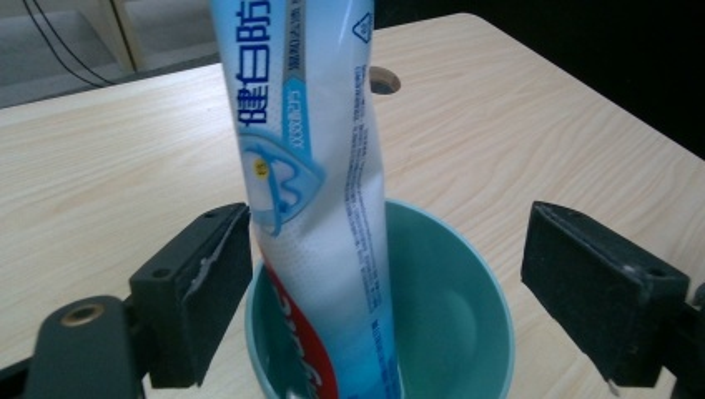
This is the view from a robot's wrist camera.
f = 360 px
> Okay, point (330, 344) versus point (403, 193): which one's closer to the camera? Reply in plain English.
I'd say point (330, 344).
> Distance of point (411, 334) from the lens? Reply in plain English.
Its depth is about 7.0 in.
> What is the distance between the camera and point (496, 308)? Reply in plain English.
Around 4.9 in.
